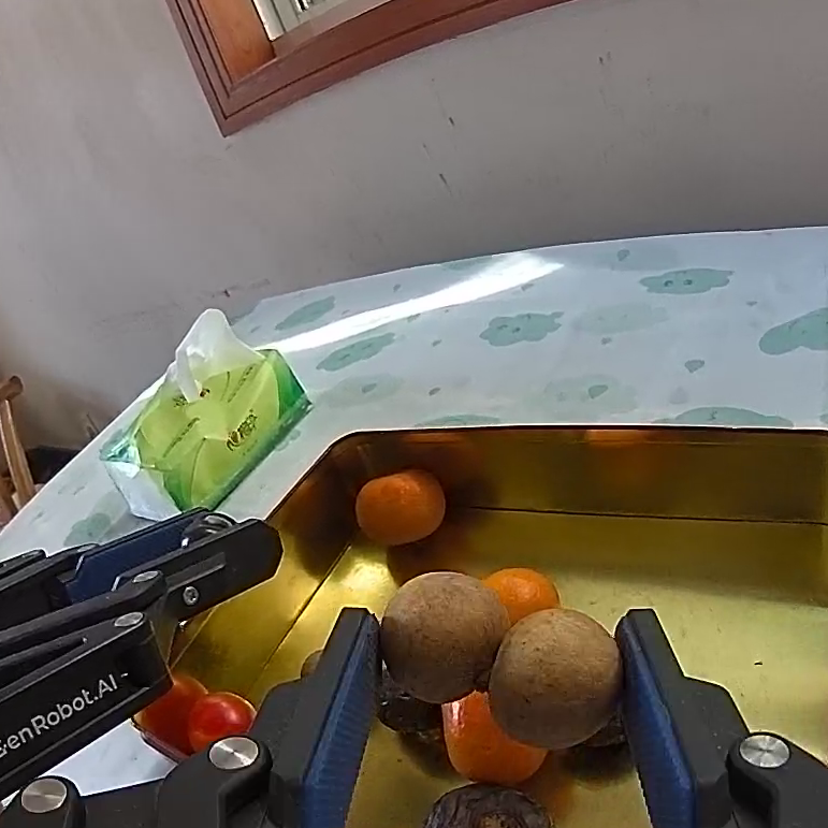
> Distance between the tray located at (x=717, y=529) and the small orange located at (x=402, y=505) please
Around 138 millimetres
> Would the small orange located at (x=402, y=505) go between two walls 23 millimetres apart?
No
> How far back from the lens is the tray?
Around 259 millimetres
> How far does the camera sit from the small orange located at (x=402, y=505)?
Around 294 millimetres
